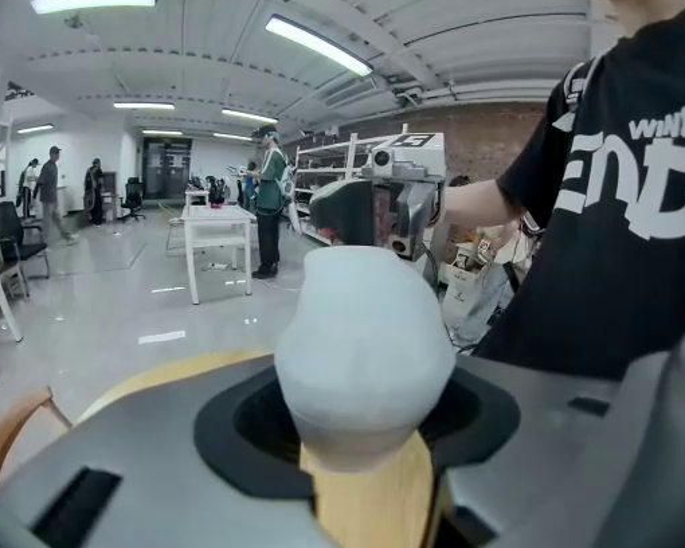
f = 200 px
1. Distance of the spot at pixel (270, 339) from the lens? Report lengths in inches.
58.2 in
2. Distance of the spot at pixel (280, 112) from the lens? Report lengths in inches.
153.4 in
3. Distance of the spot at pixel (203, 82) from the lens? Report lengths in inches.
91.7 in
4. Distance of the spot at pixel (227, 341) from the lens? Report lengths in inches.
53.7 in
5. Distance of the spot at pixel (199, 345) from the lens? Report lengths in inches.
49.7 in
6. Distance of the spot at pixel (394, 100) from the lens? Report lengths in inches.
93.2 in
